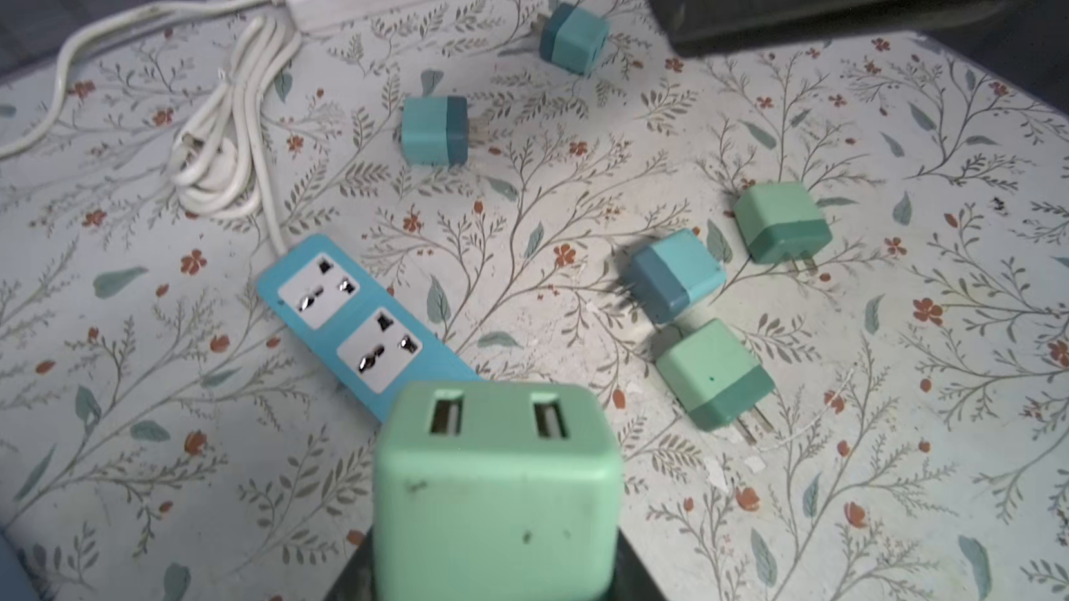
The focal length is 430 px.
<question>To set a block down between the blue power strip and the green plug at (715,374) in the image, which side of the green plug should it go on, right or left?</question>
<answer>left</answer>
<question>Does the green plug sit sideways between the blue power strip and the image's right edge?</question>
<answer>yes</answer>
